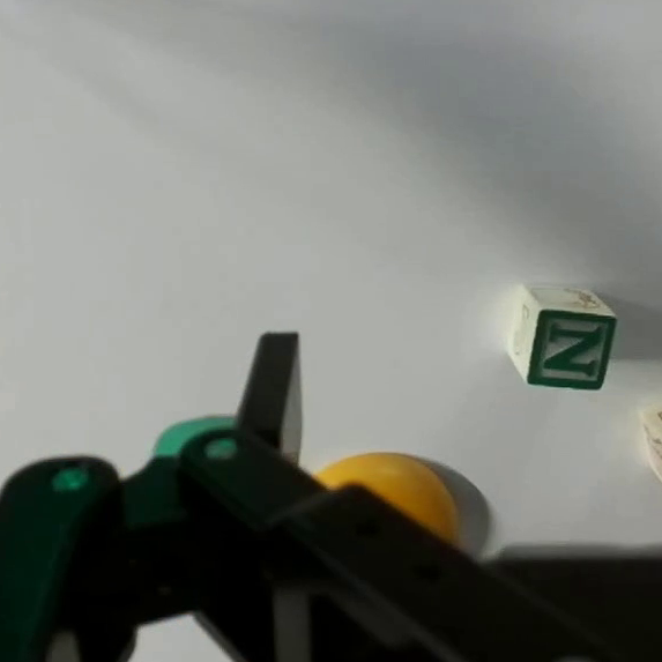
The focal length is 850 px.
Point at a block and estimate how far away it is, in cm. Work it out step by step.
Location: (564, 327)
Opposite edges: (510, 328), (610, 347)
Apparent size = √((610 − 510)² + (347 − 328)²) = 102 px
Actual size ≈ 3.6 cm
Depth = focal length × actual size ÷ apparent size = 850 × 3.6 ÷ 102 = 30.0 cm
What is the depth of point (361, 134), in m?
0.31
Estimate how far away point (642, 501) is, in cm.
36.0
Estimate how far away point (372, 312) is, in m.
0.33
